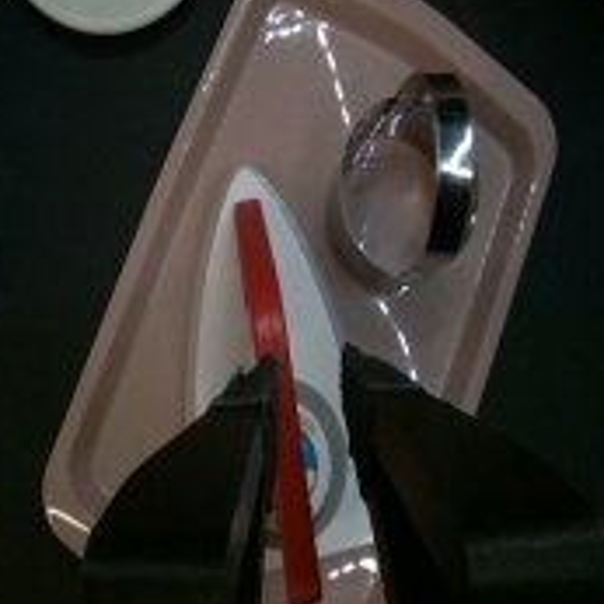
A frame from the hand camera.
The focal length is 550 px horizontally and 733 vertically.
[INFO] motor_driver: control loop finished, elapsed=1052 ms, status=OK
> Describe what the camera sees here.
A pinkish tray with rounded corners sits on a dark surface, holding a shiny metal ring and a white, pointed object with a grey circle on it. A long red strip lies over the white object, between two dark gripper fingers. Part of a pale round object shows at the top left.
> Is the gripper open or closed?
The gripper is at least partly open, with a gap visible between its two fingers.
> So how far away from us is the pink tray at (169,305) in this picture (inches)?
Approximately 9.0 inches
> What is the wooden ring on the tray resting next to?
The ring is shiny metal, not wooden; it's beside a white pointed object.
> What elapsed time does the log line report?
1052 ms
